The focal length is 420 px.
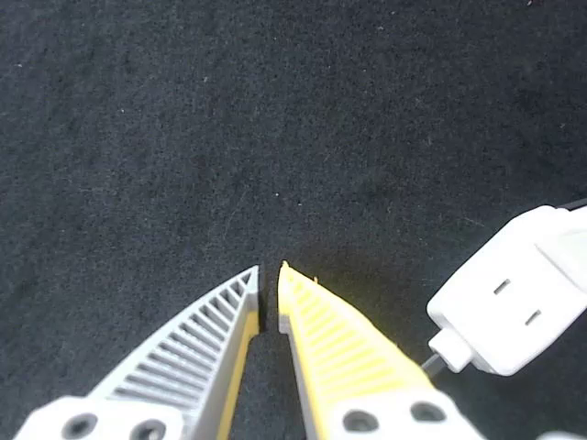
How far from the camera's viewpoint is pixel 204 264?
6.00 inches

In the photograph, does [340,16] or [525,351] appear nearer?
[525,351]

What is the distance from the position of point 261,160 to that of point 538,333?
0.105 meters

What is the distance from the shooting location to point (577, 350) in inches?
5.48

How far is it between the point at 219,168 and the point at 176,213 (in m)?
0.024

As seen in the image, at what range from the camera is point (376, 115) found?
161 mm

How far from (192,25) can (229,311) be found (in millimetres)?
125

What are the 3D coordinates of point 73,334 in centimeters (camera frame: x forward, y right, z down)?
(15.0, -7.5, 4.2)

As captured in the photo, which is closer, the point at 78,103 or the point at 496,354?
the point at 496,354

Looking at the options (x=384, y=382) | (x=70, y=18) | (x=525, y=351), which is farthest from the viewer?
(x=70, y=18)

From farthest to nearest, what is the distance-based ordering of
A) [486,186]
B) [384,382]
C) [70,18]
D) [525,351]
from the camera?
[70,18] > [486,186] > [525,351] > [384,382]

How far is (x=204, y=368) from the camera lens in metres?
0.090

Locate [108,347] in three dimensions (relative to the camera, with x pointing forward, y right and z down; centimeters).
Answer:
(14.8, -6.2, 4.7)

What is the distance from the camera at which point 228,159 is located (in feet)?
0.525

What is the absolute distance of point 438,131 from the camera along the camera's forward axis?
15.8 cm

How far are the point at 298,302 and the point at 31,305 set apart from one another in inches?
4.13

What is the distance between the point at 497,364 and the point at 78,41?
19.4 cm

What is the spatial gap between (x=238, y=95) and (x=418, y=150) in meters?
0.073

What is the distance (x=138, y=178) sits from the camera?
0.161 metres

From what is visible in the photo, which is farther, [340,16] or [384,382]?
[340,16]

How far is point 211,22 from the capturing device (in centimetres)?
17.3

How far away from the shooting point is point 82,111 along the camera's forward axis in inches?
6.62

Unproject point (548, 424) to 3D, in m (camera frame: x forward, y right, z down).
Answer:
(0.135, 0.086, 0.068)
